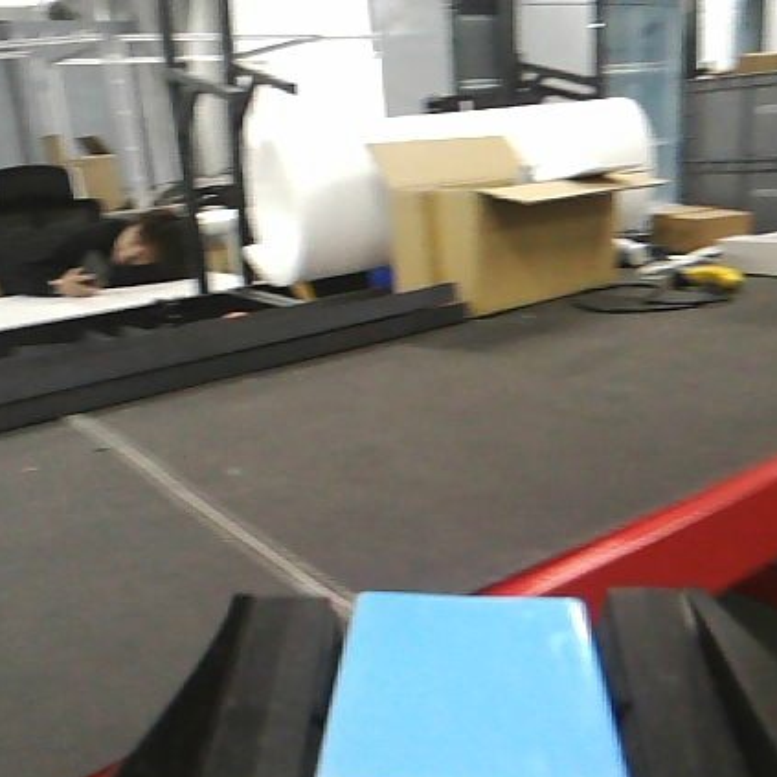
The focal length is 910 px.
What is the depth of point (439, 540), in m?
0.861
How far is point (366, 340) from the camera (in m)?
1.637
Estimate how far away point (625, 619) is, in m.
0.108
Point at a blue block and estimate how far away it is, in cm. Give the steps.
Location: (467, 706)
Endpoints: (324, 737), (619, 737)
Apparent span = 619 - 324 = 295 px
Physical span ≈ 2.9 cm
Depth = focal length * physical span / apparent span = 910 * 2.9 / 295 = 8.9 cm
